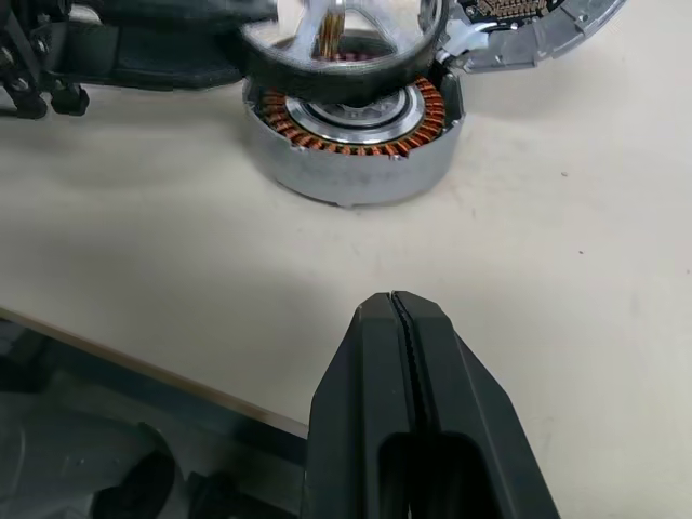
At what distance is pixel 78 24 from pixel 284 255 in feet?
0.333

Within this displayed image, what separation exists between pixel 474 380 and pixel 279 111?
0.136 m

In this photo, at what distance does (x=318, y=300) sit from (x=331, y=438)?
3.62 inches

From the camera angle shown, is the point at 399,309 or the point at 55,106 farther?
the point at 55,106

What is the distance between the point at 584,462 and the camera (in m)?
0.123

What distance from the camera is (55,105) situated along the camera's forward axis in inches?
6.59

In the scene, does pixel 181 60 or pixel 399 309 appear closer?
pixel 399 309

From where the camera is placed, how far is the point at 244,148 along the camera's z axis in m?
0.189

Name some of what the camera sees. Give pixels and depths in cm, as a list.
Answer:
- motor housing [351, 130]: 16.4 cm

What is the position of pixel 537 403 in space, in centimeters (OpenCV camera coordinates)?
(6.1, 4.5, 13.2)

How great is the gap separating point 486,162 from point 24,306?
19.0cm

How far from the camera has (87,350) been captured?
0.146m

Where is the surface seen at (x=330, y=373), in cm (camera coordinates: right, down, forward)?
(-0.2, 1.9, 7.0)

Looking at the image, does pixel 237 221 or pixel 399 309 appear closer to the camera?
pixel 399 309

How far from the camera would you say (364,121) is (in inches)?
6.53

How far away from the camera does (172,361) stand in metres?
0.138

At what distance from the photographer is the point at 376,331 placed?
0.074 m

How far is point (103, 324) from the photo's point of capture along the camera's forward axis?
14.4 cm
